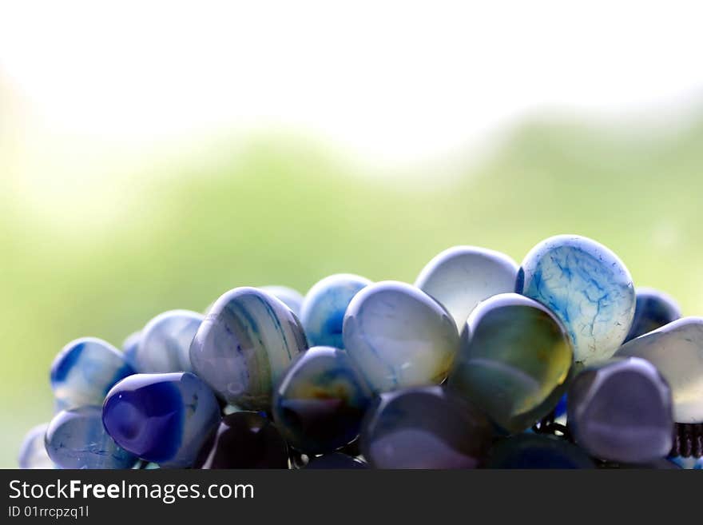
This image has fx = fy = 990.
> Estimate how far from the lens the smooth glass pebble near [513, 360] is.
The smooth glass pebble near [513, 360] sits about 106 mm away.
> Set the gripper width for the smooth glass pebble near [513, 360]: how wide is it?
Somewhere near 13 mm.
